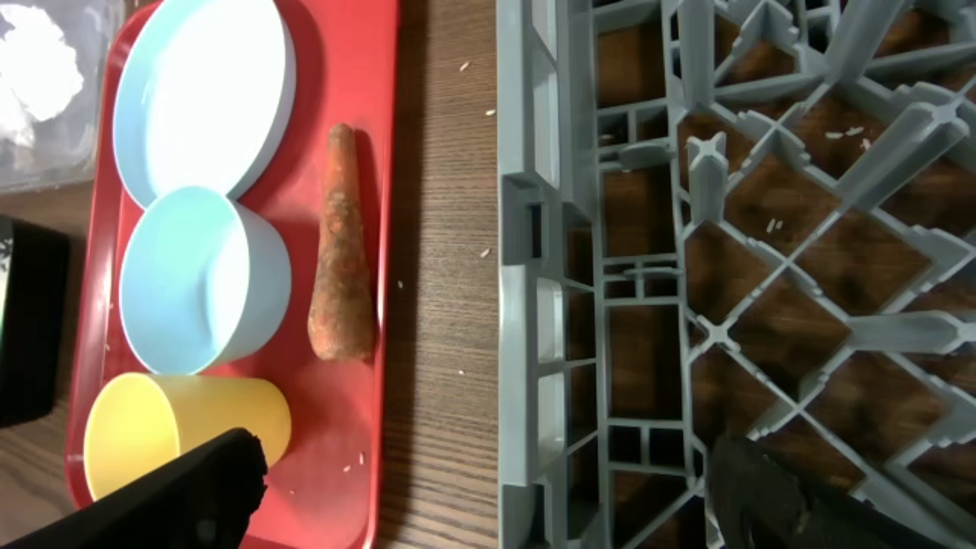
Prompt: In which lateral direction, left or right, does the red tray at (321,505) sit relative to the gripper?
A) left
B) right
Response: A)

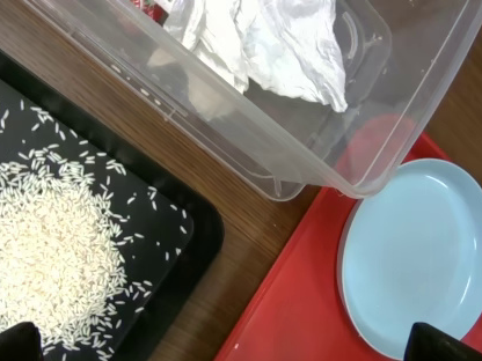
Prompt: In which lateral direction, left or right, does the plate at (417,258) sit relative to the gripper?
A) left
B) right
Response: B)

